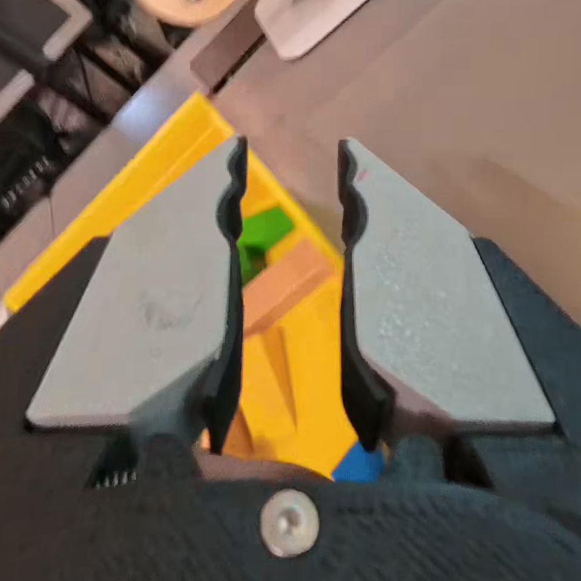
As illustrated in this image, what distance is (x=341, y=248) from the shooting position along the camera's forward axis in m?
0.326

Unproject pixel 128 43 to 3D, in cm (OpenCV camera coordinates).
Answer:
(-83.5, -127.5, 227.3)

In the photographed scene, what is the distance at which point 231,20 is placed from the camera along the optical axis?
0.557 meters

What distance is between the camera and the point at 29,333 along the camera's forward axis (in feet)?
0.257

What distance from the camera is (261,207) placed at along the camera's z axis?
1.276 ft

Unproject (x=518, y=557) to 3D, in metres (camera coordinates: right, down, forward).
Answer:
(0.022, 0.025, 0.054)

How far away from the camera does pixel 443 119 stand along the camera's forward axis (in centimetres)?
31.3

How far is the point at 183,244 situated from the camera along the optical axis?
9.2 centimetres

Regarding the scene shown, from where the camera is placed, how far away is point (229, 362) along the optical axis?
0.077 meters

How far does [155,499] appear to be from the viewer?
58 millimetres

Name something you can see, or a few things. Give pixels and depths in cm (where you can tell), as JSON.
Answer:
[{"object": "yellow box", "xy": [124, 201]}, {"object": "blue block", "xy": [355, 461], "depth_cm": 26.3}, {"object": "green block", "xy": [261, 230], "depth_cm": 35.8}, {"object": "tan block", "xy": [286, 282], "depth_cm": 32.4}]
